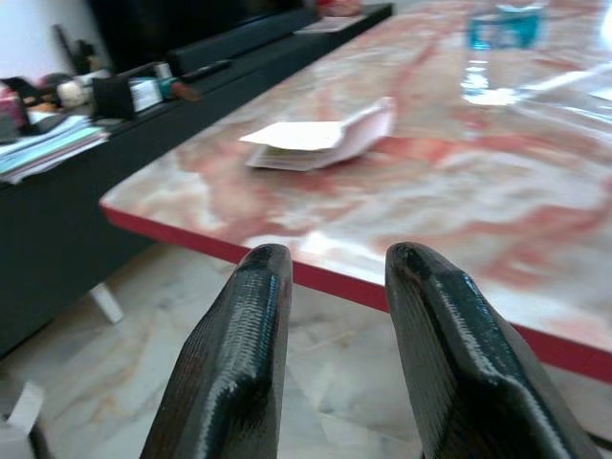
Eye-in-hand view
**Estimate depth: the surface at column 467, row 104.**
13 in

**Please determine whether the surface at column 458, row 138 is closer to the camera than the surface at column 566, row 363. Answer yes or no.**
no

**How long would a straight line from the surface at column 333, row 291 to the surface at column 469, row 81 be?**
9 in

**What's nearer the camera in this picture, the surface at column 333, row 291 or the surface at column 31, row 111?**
the surface at column 333, row 291

